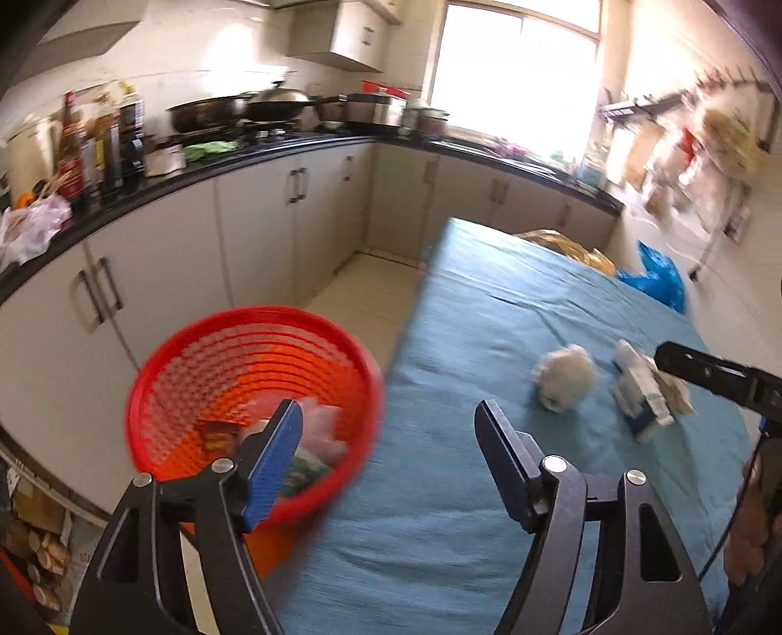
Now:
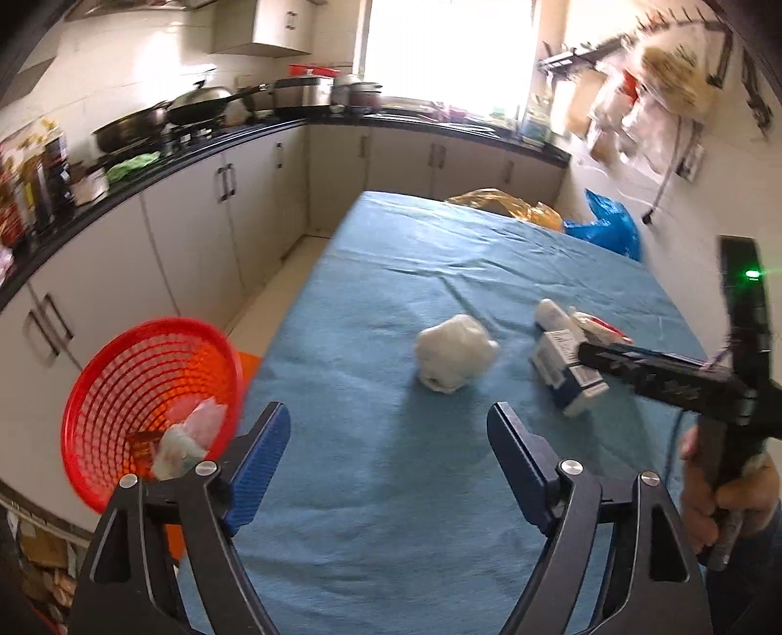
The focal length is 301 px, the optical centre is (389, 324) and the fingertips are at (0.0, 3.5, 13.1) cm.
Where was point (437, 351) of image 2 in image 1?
[565, 374]
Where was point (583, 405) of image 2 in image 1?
[651, 433]
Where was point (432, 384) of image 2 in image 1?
[550, 404]
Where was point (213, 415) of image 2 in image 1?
[321, 414]
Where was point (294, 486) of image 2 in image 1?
[439, 489]
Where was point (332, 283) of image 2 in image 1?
[448, 302]
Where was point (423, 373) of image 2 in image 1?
[546, 394]
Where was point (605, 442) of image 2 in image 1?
[663, 466]
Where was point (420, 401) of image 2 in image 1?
[538, 418]
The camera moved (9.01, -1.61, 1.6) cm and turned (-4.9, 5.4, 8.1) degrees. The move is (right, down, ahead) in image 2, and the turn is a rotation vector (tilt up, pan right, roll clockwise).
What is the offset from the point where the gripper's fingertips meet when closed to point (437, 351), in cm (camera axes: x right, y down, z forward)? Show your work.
Match in image 1: (565, 374)
Lens distortion: too large to triangulate
Depth by eye ≈ 20.9 cm
Right of the camera = (x - centre x) × depth / focal length = (437 - 389) × 20.9 / 301 = 3.3 cm
Down from the camera = (y - centre y) × depth / focal length = (351 - 324) × 20.9 / 301 = 1.9 cm
Offset = (right, down, depth) - fingertips = (3.3, 1.9, 20.9) - (0.0, 3.5, 13.1) = (3.3, -1.6, 7.8) cm
Would closing now pinch that exact spot? no
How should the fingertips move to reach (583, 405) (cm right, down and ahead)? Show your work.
Match in image 1: (651, 433)
Lens distortion: too large to triangulate
Depth by eye ≈ 21.0 cm
Right of the camera ≈ 16.6 cm
Down from the camera ≈ 6.9 cm
Offset = (right, down, depth) - fingertips = (16.6, 6.9, 21.0) - (0.0, 3.5, 13.1) = (16.6, 3.4, 7.9) cm
Would closing now pinch that exact spot? no
